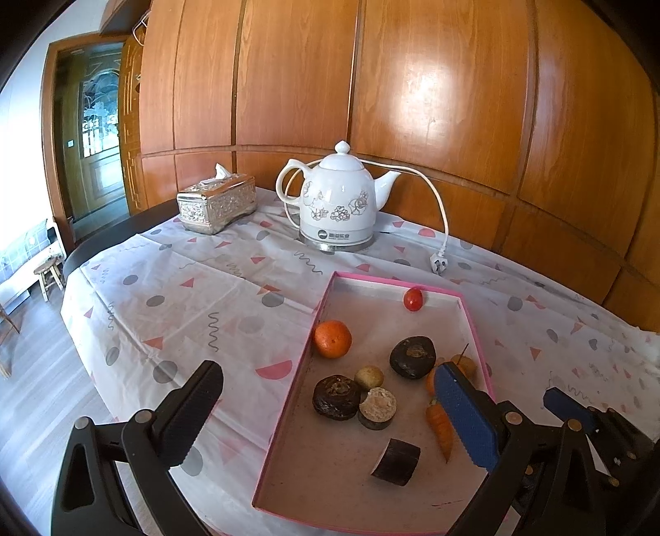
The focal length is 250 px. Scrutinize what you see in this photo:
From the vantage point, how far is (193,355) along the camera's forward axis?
246mm

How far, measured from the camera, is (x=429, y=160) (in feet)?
1.490

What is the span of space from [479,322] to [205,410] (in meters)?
0.358

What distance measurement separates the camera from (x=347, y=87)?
1.439ft

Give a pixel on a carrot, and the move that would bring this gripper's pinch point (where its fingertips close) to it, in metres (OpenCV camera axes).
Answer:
(441, 425), offset (0.100, 0.086, 0.052)

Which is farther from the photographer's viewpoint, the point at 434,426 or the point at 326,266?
the point at 326,266

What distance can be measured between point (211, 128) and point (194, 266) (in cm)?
57.0

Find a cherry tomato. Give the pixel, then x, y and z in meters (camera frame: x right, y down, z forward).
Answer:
(413, 299), at (0.112, 0.016, 0.319)

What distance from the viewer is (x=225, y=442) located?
0.173m

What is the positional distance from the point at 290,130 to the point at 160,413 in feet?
2.188

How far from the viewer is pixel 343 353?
0.808 feet

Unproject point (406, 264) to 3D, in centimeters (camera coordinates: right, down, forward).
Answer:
(14.2, -4.0, 43.7)

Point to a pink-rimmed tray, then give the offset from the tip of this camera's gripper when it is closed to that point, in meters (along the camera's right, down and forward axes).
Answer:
[289, 417], offset (-0.032, 0.074, 0.061)

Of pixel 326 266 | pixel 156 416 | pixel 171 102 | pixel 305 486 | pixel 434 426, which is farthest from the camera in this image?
pixel 171 102

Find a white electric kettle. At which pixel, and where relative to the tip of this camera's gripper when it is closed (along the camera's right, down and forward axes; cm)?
(336, 202), offset (1.5, -17.8, 28.1)

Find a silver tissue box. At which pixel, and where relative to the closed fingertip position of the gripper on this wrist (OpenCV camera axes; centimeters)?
(217, 202), offset (-23.6, -21.6, 35.3)

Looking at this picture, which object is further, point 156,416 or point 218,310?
point 218,310

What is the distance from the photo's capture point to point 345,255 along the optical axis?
0.438 m

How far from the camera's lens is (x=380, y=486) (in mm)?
151

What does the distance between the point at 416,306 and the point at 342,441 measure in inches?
7.91

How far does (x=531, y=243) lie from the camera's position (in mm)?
421

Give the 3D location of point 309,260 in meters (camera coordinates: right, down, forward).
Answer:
(-0.030, -0.044, 0.411)
